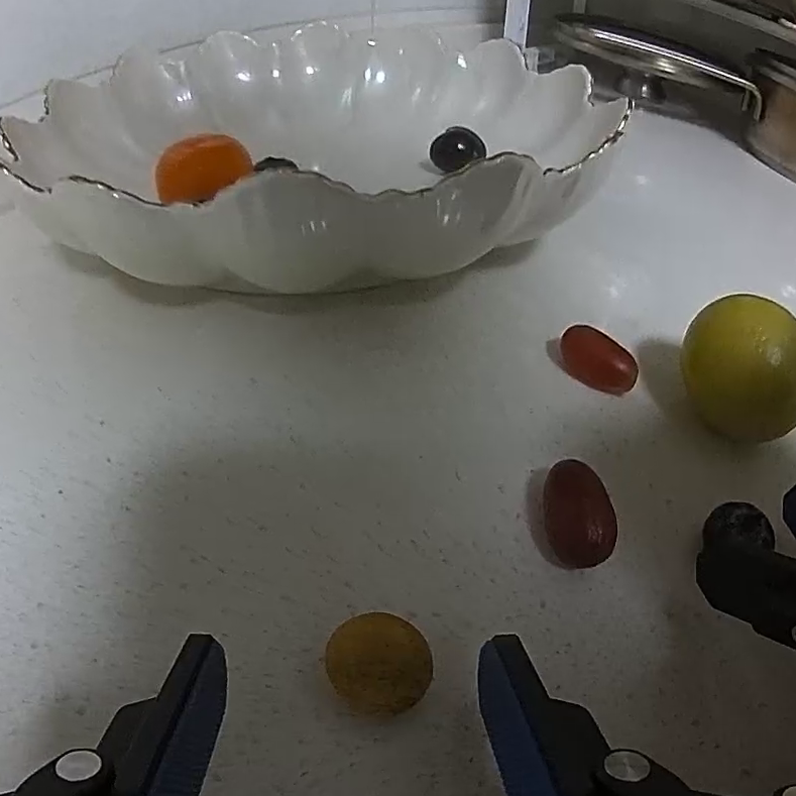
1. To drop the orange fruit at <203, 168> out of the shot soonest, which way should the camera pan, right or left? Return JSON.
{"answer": "right"}
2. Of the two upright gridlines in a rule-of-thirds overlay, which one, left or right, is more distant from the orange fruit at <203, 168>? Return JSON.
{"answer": "right"}
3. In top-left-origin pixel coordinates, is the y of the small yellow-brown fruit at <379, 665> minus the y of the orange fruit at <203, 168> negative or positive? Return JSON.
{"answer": "positive"}
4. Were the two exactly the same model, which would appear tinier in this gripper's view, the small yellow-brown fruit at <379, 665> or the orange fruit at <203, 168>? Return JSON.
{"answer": "the orange fruit"}
